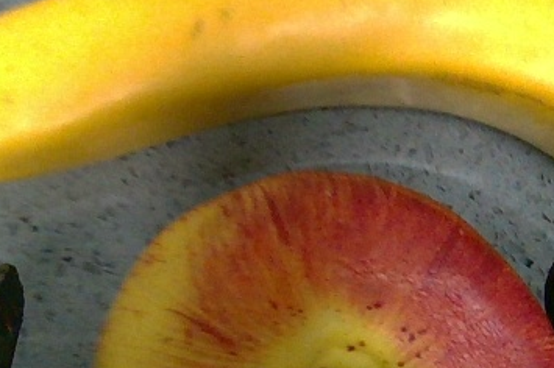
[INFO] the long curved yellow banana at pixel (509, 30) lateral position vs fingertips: right 4.5 cm
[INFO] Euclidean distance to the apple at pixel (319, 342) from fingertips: 2.9 cm
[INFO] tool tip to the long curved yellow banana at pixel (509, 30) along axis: 3.2 cm
